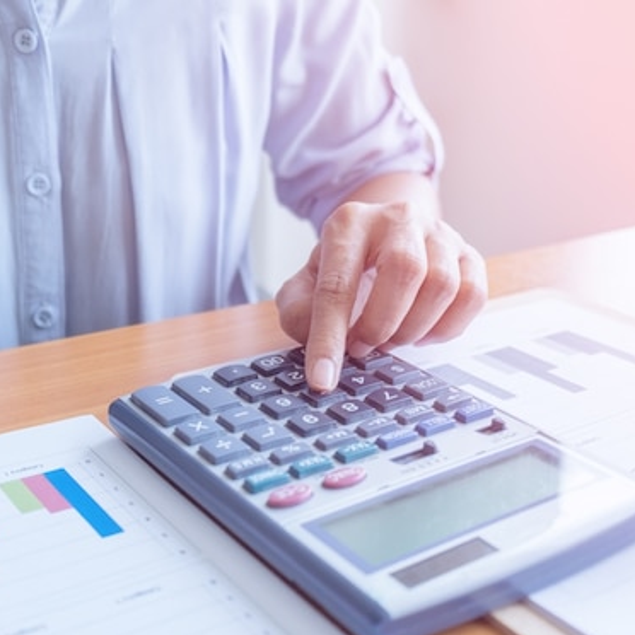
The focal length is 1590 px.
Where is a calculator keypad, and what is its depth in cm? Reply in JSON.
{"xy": [308, 424], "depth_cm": 54.5}
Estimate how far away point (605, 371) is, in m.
0.644
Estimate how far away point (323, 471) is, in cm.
51.9
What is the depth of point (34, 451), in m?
0.574
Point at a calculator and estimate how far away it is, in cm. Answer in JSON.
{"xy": [384, 487], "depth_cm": 51.1}
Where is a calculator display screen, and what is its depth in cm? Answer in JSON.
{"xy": [441, 509], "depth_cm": 50.3}
